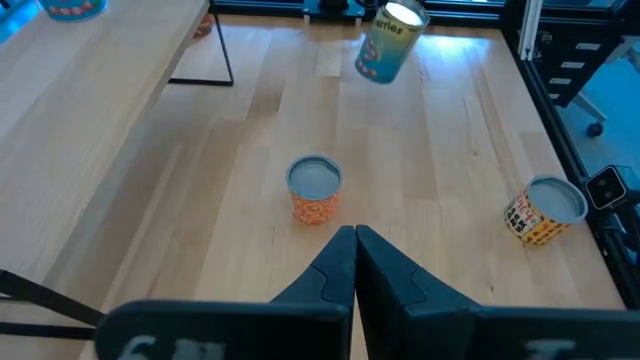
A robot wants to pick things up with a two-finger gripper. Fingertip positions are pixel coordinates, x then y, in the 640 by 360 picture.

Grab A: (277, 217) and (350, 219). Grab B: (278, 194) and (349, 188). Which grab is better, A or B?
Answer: B

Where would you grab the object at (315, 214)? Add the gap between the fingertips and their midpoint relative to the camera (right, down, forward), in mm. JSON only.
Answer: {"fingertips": [[279, 192], [348, 192]], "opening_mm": 86, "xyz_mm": [-11, 12, 404]}

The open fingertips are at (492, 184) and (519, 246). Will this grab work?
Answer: No

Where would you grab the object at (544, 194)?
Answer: [[511, 187], [573, 238]]

